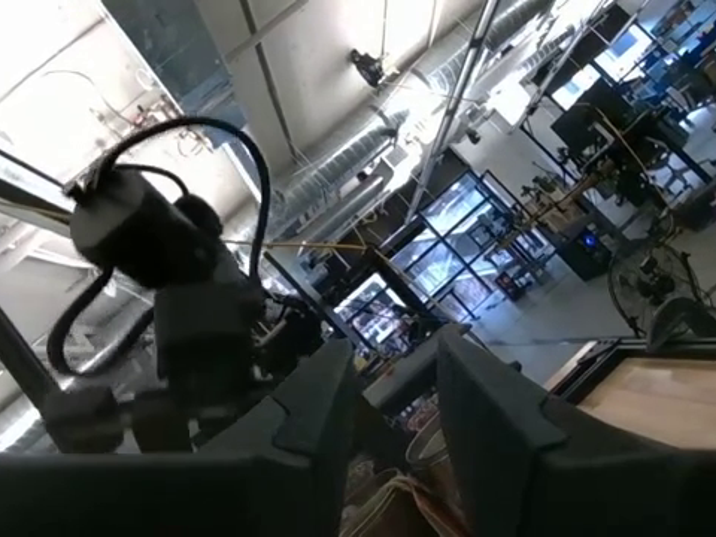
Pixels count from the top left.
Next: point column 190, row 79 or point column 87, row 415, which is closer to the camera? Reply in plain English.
The closer one is point column 87, row 415.

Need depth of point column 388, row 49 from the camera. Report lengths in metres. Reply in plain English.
About 4.15 m from the camera.

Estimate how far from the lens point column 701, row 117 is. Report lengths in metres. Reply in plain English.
The camera is 4.40 m from point column 701, row 117.

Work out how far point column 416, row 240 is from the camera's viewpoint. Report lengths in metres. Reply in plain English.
That's 5.11 m.

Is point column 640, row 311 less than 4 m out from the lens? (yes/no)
Yes

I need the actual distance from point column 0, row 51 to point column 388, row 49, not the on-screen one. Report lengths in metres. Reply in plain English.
Around 2.91 m, point to point.

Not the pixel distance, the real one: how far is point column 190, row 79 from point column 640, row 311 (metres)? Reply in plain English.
That's roughly 2.68 m.

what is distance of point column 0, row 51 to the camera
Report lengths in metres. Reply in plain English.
Looks like 2.08 m.

